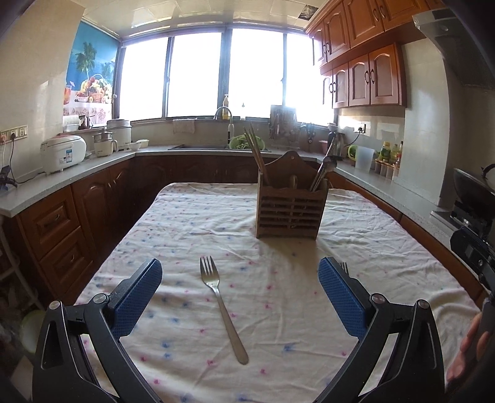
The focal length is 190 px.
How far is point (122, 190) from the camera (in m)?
1.21
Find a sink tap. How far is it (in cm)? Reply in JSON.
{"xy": [231, 125], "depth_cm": 166.4}
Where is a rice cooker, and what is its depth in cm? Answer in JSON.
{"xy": [121, 128], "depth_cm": 143.0}
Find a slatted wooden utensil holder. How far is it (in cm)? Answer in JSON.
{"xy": [286, 211], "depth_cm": 38.9}
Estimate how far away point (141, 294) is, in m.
0.08
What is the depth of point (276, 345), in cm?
18.0
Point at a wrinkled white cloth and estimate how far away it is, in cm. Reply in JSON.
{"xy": [294, 338], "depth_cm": 18.9}
